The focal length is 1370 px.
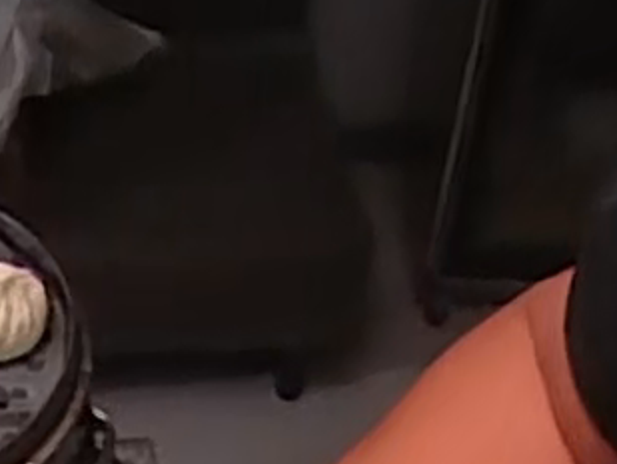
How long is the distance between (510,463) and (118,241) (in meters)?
1.35

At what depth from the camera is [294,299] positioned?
1935 millimetres

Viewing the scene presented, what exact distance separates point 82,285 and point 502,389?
136.9 centimetres

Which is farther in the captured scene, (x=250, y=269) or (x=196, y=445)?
(x=196, y=445)

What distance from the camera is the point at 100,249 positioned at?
1726 millimetres

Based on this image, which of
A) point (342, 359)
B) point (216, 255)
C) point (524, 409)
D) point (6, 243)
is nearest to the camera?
point (524, 409)

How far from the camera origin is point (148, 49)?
2.02 meters

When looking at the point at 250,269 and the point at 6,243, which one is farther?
the point at 250,269

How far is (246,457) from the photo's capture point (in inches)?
84.55

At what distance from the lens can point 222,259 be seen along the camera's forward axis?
1.79 m

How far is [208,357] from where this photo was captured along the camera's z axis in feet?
6.49

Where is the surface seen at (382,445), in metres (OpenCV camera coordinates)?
(0.023, 0.067, 0.435)

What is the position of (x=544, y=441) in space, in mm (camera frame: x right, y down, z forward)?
(72, 64, 427)

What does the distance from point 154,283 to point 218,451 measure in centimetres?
42.4

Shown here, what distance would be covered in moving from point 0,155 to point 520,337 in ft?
4.08

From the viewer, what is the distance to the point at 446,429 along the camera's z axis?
0.43m

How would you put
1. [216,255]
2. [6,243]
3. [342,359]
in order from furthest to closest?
[342,359] → [216,255] → [6,243]

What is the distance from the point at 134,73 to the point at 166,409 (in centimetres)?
50.1

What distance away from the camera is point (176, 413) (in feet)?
6.71

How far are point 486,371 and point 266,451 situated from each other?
1750 millimetres

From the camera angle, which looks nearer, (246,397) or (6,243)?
(6,243)

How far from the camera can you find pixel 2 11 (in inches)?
67.71

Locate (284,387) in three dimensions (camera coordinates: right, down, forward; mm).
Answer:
(-34, 223, 1970)
